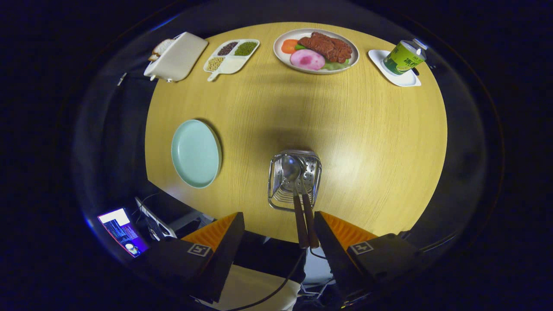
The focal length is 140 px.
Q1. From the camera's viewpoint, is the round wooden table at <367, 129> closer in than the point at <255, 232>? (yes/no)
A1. Yes.

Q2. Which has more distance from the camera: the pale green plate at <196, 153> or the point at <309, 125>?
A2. The pale green plate at <196, 153> is further.

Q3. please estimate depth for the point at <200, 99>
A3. I'd say 33.3 cm.

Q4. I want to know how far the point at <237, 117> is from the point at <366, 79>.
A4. About 32.0 cm, straight-line.

